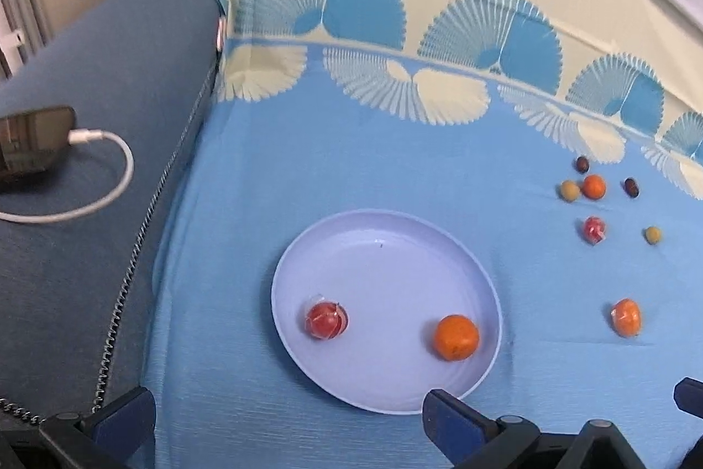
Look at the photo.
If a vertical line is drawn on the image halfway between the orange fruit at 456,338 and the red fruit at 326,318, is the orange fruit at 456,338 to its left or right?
right
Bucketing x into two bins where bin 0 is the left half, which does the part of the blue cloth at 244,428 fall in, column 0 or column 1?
column 0
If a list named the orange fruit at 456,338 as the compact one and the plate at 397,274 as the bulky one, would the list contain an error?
no
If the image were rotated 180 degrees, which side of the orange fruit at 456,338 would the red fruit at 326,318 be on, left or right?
right
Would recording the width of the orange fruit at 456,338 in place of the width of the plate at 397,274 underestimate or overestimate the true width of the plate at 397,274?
underestimate
